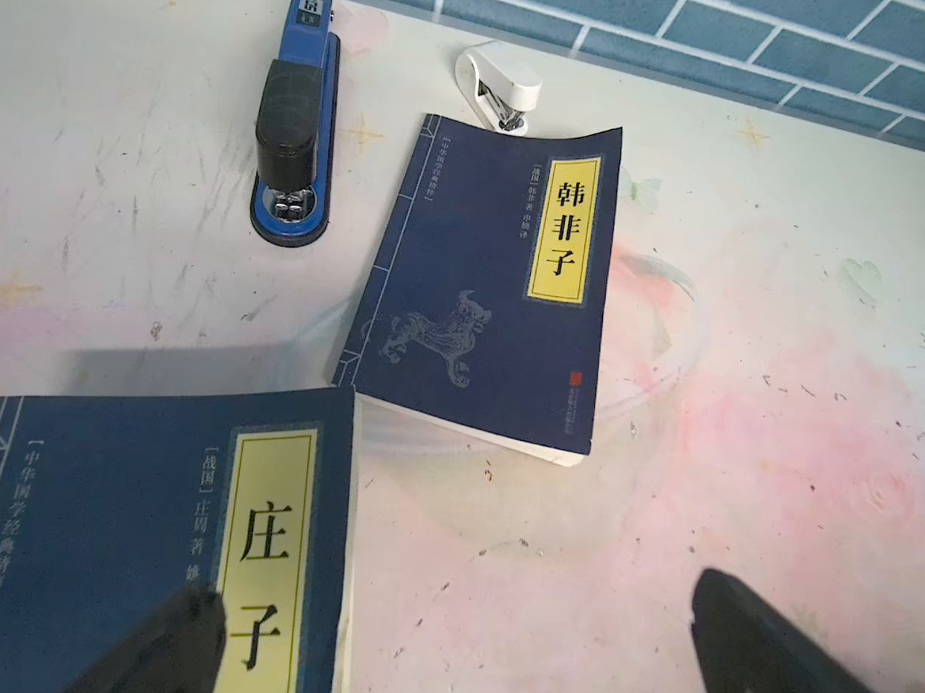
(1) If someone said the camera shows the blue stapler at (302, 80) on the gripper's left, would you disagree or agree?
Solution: agree
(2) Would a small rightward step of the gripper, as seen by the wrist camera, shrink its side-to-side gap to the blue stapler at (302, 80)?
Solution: no
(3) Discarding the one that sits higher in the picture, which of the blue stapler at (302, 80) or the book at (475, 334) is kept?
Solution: the book
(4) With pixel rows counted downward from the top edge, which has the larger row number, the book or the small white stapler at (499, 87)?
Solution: the book
